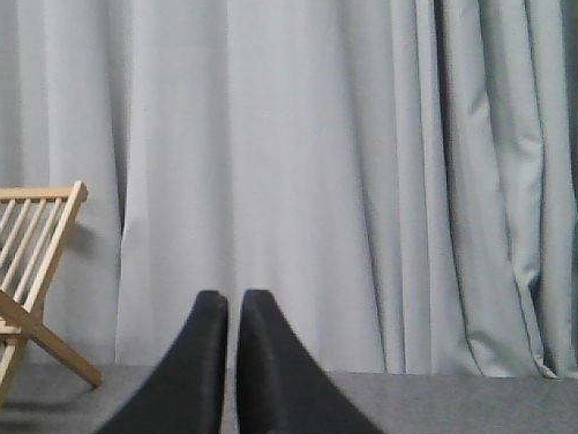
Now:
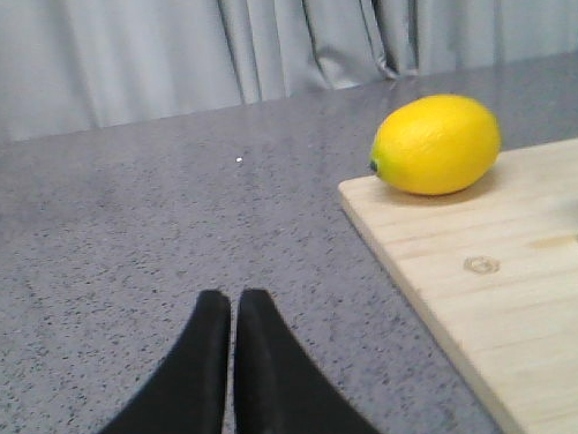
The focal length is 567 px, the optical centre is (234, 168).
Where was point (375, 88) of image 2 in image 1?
[530, 384]
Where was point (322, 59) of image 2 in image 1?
[474, 341]
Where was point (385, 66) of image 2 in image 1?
[543, 364]
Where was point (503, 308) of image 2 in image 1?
out of view
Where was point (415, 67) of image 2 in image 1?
[577, 370]
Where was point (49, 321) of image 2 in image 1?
out of view
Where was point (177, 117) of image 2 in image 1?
hidden
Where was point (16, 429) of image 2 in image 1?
out of view
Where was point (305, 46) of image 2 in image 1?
[456, 328]
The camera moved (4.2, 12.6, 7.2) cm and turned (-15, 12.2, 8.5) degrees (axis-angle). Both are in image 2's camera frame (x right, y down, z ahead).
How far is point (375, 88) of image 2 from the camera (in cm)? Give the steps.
In image 1: (530, 384)
Lens distortion: small
Without the rotation = (530, 384) rotated by (15, -12.2, -8.5) degrees = (393, 185)
Disparity in y = 185 - 88 = 97 px
Pixels from centre = 185 - 168 = 17 px
Depth = (focal length · move down - pixels from centre · move ahead) / disparity = (567 · 12.6 - 17 · 7.2) / 97 = (7144.2 - 122.4) / 97 = 7021.8 / 97 = 72.4 cm
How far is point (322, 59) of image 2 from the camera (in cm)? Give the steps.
In image 1: (474, 341)
Lens distortion: small
Without the rotation = (474, 341) rotated by (15, -12.2, -8.5) degrees = (346, 157)
Disparity in y = 157 - 59 = 98 px
Pixels from centre = 157 - 168 = -11 px
Depth = (focal length · move down - pixels from centre · move ahead) / disparity = (567 · 12.6 - (-11) · 7.2) / 98 = (7144.2 - (-79.2)) / 98 = 7223.4 / 98 = 73.7 cm
